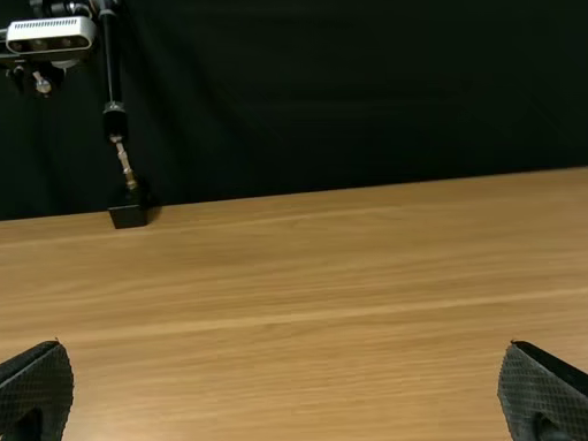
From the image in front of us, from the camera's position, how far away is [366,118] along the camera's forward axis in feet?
2.269

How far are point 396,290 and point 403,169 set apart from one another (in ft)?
1.041

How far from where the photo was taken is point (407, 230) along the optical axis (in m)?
0.552

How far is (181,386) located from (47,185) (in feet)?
1.685

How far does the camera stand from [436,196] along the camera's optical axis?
608 mm

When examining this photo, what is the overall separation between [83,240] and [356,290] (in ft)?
1.217

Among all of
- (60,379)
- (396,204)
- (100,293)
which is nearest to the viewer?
(60,379)

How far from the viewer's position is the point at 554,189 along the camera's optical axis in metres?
0.598

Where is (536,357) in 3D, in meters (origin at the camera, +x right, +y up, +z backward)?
(0.045, -0.025, -0.084)

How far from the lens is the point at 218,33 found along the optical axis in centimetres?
62.8

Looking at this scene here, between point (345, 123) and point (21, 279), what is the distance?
49.8 cm

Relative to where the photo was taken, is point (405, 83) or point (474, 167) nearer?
point (405, 83)

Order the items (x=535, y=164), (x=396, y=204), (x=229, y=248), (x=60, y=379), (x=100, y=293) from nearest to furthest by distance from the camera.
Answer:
(x=60, y=379) < (x=100, y=293) < (x=229, y=248) < (x=396, y=204) < (x=535, y=164)

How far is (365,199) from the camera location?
61.5 centimetres

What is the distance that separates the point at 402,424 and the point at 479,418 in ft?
0.196

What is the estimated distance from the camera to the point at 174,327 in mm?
457

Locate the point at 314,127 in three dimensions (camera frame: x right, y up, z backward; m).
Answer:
(0.033, 0.148, -0.703)

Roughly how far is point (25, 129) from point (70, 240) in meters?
0.231

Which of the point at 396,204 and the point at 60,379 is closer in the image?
the point at 60,379

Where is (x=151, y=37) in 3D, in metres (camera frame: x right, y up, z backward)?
(-0.206, 0.265, -0.630)

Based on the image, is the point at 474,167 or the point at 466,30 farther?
the point at 474,167

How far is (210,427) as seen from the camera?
0.366 meters

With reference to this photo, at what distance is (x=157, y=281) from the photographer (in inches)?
20.32
